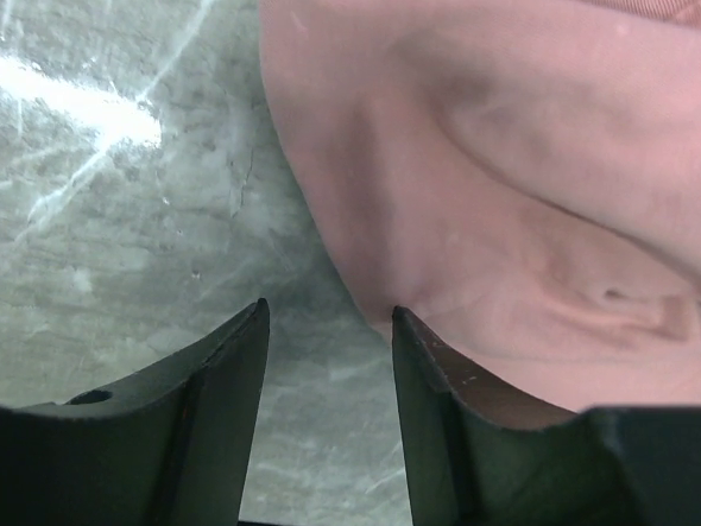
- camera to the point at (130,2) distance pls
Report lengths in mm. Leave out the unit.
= 114
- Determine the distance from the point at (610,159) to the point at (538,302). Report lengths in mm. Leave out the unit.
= 66
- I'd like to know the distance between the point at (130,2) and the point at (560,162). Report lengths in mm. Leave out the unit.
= 119
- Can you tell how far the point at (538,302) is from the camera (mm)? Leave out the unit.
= 175
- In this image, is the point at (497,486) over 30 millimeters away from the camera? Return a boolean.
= true
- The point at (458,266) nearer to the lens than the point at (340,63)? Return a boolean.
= false
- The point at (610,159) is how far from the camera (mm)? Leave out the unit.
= 125
